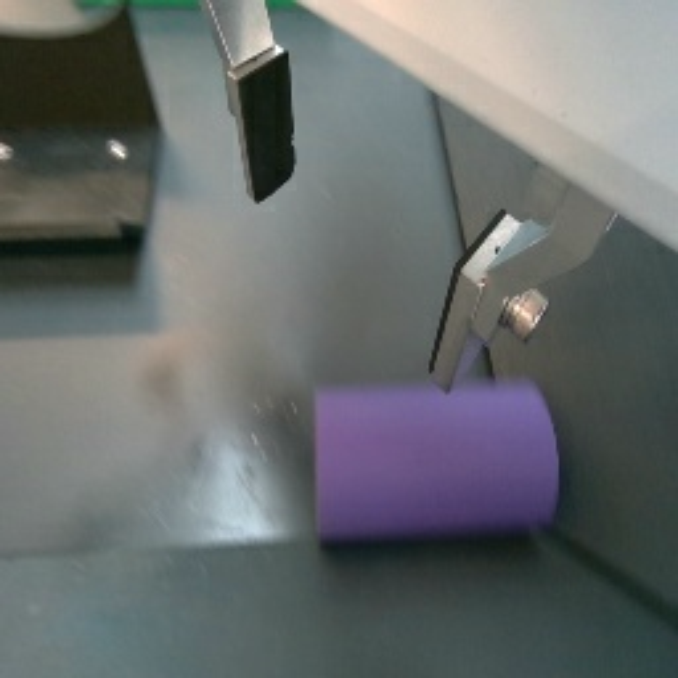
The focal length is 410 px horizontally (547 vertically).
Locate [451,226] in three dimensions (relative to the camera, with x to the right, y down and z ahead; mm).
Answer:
(81, -57, 278)

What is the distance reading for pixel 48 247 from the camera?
0.26m

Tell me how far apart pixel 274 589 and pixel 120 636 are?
5.6 centimetres

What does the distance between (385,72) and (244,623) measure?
31.7 centimetres

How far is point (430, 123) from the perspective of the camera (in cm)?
31.8

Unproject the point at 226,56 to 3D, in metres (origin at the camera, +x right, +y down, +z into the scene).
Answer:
(-0.036, -0.072, 0.140)

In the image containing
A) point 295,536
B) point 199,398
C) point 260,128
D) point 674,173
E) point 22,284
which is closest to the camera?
point 674,173

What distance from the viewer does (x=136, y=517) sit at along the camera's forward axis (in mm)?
198

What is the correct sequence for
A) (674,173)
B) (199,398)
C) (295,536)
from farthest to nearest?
(199,398)
(295,536)
(674,173)

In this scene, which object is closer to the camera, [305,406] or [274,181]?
[274,181]

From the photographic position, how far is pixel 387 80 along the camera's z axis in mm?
336

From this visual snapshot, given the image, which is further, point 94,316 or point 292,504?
point 94,316

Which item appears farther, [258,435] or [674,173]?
[258,435]

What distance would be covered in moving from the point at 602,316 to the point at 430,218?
0.389 ft

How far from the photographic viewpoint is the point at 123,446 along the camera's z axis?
0.21 metres

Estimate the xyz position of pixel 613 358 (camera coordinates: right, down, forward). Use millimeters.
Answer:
(128, 7, 186)

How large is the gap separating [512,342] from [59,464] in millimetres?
241

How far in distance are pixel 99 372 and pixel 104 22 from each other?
0.515 ft

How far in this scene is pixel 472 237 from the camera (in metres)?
0.26

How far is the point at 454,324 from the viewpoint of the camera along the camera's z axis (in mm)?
117

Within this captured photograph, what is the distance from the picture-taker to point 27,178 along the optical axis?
0.876 feet

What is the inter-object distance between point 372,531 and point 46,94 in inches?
11.47

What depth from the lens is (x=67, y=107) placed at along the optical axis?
0.28 meters
